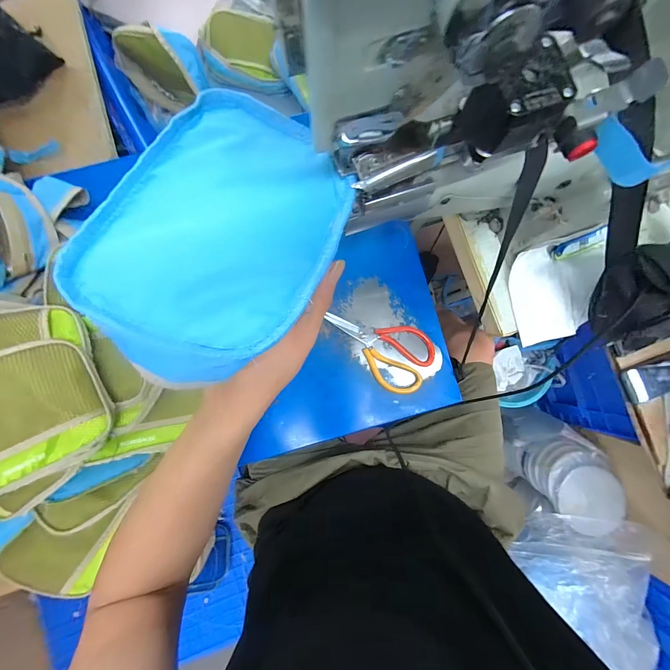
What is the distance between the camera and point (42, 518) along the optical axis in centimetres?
36.5

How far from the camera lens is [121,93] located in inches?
25.28

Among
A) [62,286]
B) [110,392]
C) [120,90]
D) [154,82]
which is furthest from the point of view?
[154,82]

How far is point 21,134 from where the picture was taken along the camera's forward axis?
56.0cm

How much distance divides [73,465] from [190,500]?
21.3 centimetres

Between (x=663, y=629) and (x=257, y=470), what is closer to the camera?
(x=257, y=470)

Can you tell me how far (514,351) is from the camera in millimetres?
912

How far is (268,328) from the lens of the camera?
0.181 m

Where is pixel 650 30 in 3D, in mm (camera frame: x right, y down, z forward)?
(252, -243, 241)

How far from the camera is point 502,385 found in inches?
35.56

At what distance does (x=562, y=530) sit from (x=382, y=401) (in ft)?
2.545

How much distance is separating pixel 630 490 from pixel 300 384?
0.977 meters

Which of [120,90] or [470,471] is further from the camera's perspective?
[120,90]

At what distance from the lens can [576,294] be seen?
41.7cm

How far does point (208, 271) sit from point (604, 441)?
1.126 m

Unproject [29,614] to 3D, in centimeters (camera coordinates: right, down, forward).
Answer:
(-74.5, 68.1, 73.6)

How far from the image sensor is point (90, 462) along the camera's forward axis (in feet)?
1.226

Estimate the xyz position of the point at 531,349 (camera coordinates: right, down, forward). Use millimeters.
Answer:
(586, 42, 899)

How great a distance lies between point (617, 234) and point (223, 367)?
1.315 feet

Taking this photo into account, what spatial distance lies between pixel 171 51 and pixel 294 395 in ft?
2.309

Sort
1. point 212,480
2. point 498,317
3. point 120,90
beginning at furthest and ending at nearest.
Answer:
1. point 120,90
2. point 498,317
3. point 212,480

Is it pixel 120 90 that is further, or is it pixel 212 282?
pixel 120 90

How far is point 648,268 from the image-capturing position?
0.333 meters
